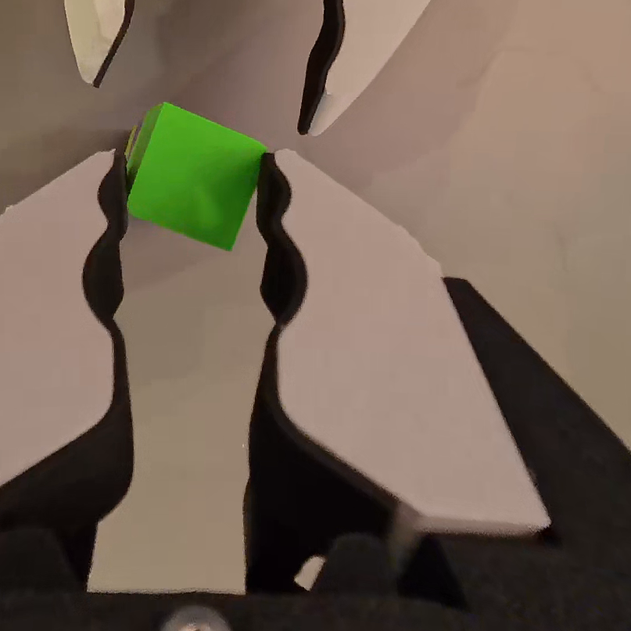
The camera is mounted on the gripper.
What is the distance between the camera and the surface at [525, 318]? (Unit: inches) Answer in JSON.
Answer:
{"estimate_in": 11.4}
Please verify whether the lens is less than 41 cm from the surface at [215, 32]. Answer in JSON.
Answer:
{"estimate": true}
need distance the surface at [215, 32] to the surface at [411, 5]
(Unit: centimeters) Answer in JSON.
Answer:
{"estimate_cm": 9.2}
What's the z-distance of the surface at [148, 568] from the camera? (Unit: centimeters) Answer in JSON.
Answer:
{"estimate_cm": 26.8}
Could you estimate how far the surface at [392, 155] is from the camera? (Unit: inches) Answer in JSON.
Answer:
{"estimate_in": 9.9}
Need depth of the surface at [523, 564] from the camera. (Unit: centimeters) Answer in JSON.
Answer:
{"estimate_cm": 6.9}
